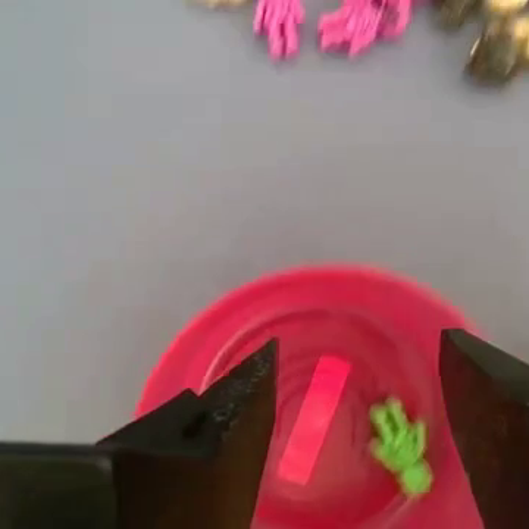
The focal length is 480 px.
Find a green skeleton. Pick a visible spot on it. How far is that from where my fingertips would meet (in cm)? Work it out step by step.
Where the fingertips would meet: pixel (348, 352), depth ≈ 11.0 cm
Green skeleton: pixel (400, 445), depth ≈ 17.1 cm
Forward = object depth - fingertip depth = 17.1 - 11.0 = 6.1 cm
Right of the fingertips ≈ 2.5 cm
Down from the fingertips ≈ 4.5 cm
Straight-line distance = √(forward² + right² + down²) = √(6.1² + 2.5² + 4.5²) = 8.0 cm
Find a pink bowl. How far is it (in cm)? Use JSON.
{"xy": [315, 316], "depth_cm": 17.5}
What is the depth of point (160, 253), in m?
0.179
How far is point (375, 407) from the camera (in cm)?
18.0
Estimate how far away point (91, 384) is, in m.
0.176
